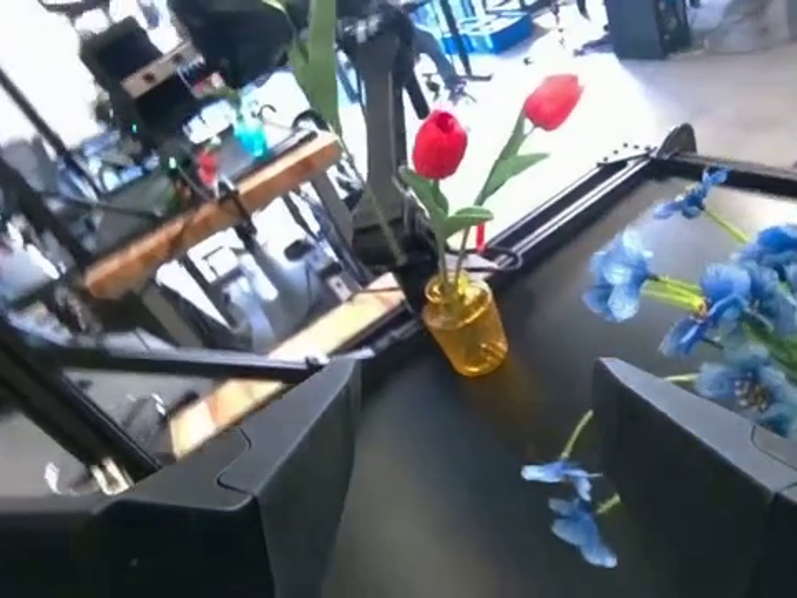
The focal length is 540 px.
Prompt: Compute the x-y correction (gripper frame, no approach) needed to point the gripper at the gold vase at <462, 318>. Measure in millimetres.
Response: 12 to the right, then 153 down

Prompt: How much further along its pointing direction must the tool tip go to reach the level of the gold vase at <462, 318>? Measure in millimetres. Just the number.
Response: 397

